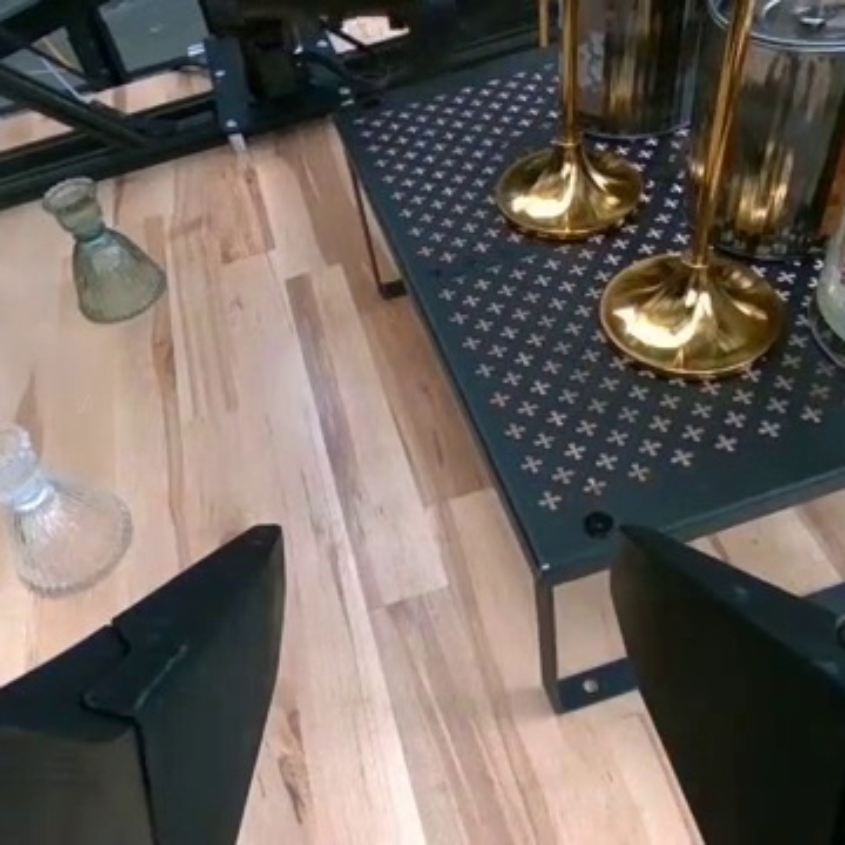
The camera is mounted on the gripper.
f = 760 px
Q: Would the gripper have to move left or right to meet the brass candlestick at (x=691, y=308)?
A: Right.
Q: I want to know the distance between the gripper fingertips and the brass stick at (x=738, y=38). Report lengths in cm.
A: Approximately 19.0 centimetres.
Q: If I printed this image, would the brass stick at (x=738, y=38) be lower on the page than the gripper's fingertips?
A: No.
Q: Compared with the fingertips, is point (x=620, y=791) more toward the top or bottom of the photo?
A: Bottom.
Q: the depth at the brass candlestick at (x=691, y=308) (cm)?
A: Approximately 28.0 centimetres.
